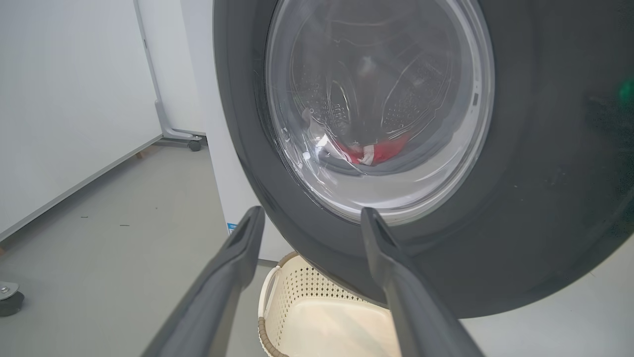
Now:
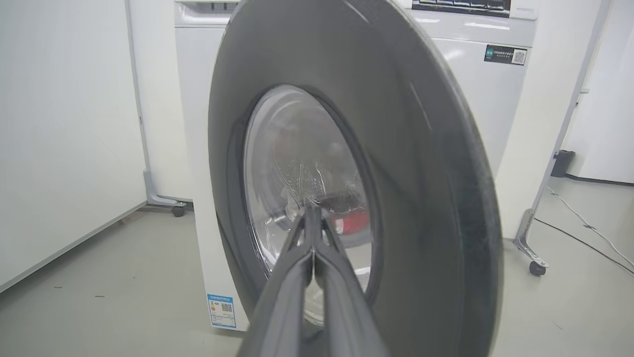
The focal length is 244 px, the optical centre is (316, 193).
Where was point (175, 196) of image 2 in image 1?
[189, 130]
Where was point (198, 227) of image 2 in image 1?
[210, 153]
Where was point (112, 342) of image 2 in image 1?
[138, 267]
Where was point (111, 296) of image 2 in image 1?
[134, 225]
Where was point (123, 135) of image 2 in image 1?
[128, 61]
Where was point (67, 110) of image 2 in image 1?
[64, 30]
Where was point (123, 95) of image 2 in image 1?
[122, 13]
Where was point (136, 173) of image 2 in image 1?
[148, 104]
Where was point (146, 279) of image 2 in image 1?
[167, 210]
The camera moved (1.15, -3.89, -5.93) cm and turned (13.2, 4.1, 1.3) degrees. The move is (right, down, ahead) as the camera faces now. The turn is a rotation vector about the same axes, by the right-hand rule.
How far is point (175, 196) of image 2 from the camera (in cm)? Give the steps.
Same point in image 1: (189, 130)
Lens distortion: small
Corrected for the turn = (189, 130) rotated by (-13.2, -4.1, -1.3) degrees = (170, 189)
Disparity in y = 189 - 196 = -7 px, too small to triangulate
Depth by eye: about 128.4 cm
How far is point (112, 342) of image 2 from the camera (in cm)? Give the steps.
Same point in image 1: (138, 267)
Lens distortion: too large to triangulate
Depth by eye: about 59.8 cm
